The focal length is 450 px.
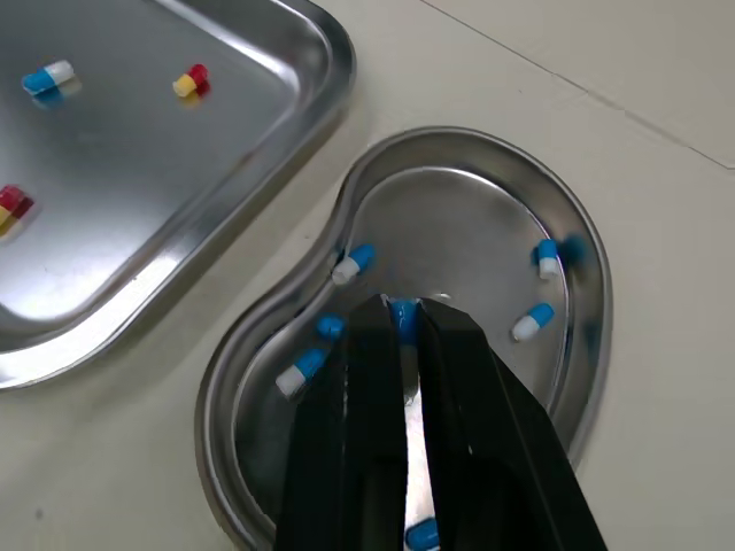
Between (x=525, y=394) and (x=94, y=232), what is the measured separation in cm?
17.8

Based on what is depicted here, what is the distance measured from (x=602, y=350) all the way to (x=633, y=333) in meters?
0.044

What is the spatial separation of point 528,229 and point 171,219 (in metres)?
0.155

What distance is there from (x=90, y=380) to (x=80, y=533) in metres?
0.048

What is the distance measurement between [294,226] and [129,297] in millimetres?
71

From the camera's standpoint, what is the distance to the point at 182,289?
17.1 centimetres

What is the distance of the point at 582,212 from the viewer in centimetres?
18.4

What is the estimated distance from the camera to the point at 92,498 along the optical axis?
144 mm

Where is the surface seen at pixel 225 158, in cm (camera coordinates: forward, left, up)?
(20.1, 6.5, 5.3)

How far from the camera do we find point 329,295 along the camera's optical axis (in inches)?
6.80

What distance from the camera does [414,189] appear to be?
0.648 feet

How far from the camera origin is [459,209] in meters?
0.198

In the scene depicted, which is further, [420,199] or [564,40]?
[564,40]

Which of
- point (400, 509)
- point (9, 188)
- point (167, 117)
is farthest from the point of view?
point (167, 117)

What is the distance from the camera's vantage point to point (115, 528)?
14.2cm

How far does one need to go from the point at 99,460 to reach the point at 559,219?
0.649 feet

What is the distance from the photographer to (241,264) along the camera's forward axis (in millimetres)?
182

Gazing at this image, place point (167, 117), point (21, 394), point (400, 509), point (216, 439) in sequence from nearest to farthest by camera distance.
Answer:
point (400, 509) < point (216, 439) < point (21, 394) < point (167, 117)

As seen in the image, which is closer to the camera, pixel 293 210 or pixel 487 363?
pixel 487 363

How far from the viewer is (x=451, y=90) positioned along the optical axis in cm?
23.6

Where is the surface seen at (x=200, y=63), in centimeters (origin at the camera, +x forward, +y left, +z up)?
(22.3, 8.5, 10.7)

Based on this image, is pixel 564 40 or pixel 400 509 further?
pixel 564 40

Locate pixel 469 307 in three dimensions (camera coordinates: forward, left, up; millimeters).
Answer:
(184, -41, -12)
